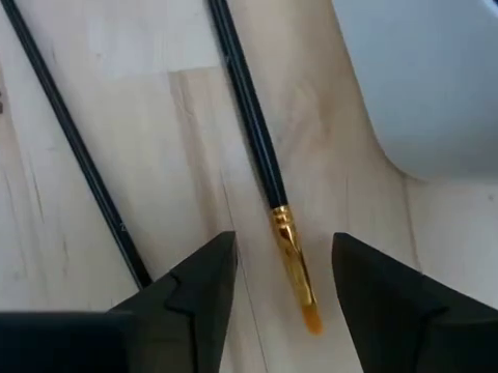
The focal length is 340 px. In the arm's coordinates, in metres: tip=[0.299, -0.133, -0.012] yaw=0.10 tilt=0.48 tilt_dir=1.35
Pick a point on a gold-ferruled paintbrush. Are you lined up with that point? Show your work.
Gold-ferruled paintbrush: at (268, 181)
Going straight down, the gripper lands at: (284, 245)
Error right in the image ≈ -0.006 m
Error up in the image ≈ 0.020 m
Image right, in the arm's axes = (cos(yaw), sin(yaw)) = (cos(0.10), sin(0.10)) = (0.995, 0.100)
Image up, in the arm's axes = (-sin(yaw), cos(yaw)) = (-0.100, 0.995)
Move = error right * image right + error up * image up = -0.006 * (0.995, 0.100) + 0.020 * (-0.100, 0.995) = (-0.008, 0.019) m
Goal = tip + move = (0.299, -0.133) + (-0.008, 0.019) = (0.291, -0.114) m
Length of the move = sqrt((-0.008)^2 + 0.019^2) = 0.021 m
Lined up (within 0.02 m)? 0.021 >= 0.02, so no
